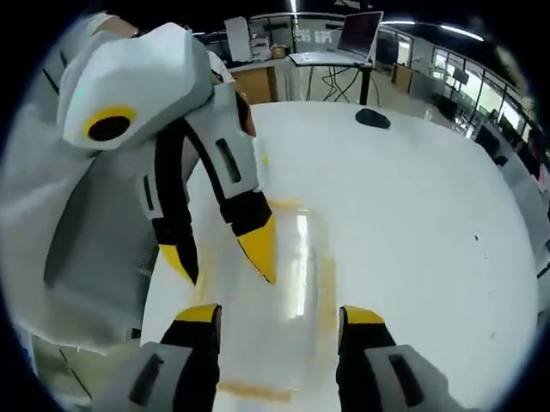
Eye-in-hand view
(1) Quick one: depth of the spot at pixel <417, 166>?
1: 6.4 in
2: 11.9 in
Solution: 2
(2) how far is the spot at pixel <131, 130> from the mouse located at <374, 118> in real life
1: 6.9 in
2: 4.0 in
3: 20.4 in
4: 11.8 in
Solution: 3
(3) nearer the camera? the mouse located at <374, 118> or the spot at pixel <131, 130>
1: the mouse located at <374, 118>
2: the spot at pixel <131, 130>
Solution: 2
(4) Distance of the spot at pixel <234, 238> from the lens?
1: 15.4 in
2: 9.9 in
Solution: 2
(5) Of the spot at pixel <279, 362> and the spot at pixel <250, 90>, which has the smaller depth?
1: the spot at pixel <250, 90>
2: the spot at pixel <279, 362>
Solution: 2
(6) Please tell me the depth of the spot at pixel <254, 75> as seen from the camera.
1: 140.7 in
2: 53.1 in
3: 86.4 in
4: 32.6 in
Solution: 2
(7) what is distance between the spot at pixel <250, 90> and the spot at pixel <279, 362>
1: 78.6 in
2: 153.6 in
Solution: 1
